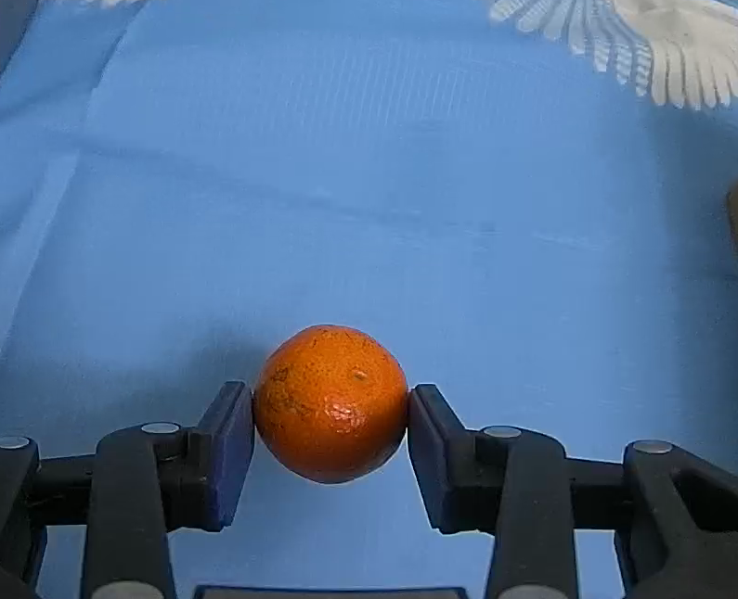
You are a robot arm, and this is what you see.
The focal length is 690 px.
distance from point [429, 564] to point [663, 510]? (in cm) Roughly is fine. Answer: 14 cm
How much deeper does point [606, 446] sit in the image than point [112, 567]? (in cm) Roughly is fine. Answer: 18 cm
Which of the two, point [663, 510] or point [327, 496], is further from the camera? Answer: Point [327, 496]
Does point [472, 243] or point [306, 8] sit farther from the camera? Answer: Point [306, 8]
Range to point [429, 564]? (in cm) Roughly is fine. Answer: 21 cm
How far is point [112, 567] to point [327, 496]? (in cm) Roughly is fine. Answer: 15 cm
